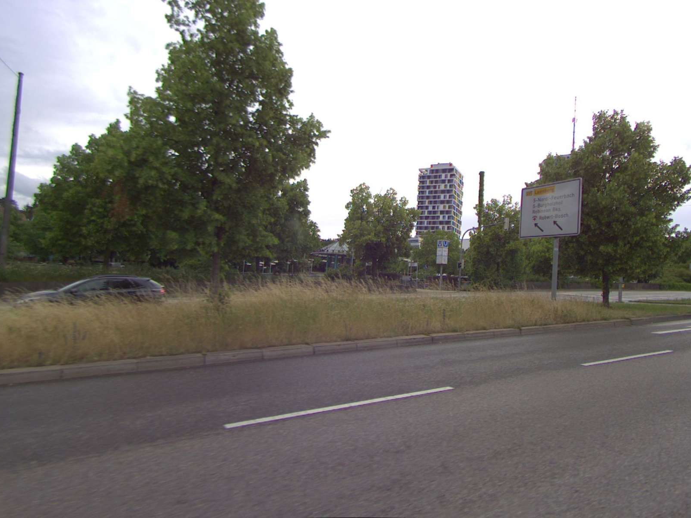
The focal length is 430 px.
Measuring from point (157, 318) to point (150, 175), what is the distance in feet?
8.75

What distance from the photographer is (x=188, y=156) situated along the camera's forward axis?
1003 cm

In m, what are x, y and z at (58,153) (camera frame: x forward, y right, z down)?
(26.29, -17.33, -6.13)

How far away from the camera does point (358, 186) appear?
3640 centimetres

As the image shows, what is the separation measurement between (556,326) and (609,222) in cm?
824

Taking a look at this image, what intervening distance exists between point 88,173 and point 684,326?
29.2 meters

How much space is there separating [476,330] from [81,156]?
25.6 meters

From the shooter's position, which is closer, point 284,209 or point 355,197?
point 284,209

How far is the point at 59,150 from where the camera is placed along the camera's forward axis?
26251mm

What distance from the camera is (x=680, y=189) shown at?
16.3m

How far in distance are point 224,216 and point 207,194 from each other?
26.0 inches

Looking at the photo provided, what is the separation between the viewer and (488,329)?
1070 cm

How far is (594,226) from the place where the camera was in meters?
17.7

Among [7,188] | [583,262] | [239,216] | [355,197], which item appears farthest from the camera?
[355,197]

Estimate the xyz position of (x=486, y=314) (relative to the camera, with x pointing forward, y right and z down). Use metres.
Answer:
(11.55, 3.87, 1.48)

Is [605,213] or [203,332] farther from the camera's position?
[605,213]

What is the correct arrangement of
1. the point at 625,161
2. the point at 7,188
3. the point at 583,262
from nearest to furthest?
the point at 625,161 → the point at 583,262 → the point at 7,188

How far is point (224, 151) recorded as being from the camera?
874 cm

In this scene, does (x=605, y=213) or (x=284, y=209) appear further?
(x=284, y=209)

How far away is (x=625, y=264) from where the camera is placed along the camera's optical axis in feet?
54.6

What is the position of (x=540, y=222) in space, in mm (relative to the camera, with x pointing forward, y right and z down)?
(14645, 6825, -1204)

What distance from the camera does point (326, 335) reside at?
8925 mm

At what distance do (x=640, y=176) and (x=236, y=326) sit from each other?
17978 mm
